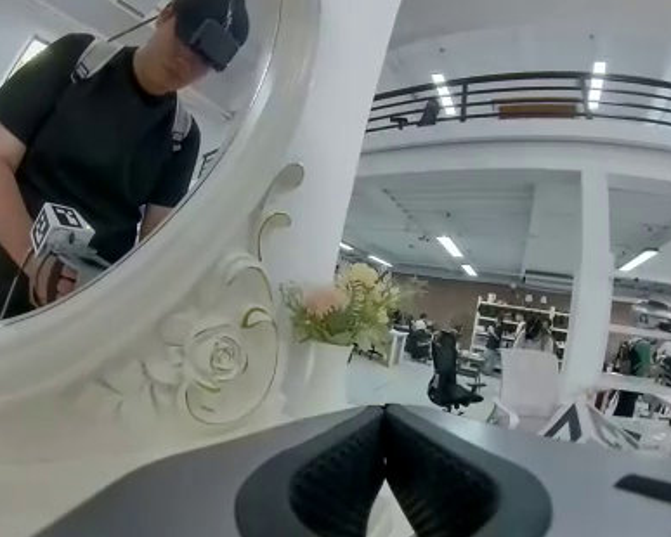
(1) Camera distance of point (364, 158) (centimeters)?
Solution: approx. 291.7 cm
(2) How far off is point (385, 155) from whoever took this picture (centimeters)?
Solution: approx. 274.8 cm
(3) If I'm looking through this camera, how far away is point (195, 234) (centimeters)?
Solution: approx. 22.3 cm
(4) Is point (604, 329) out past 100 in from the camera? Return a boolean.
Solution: false
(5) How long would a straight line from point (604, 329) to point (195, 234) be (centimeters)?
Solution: approx. 222.1 cm
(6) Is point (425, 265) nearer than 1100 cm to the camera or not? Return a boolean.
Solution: true
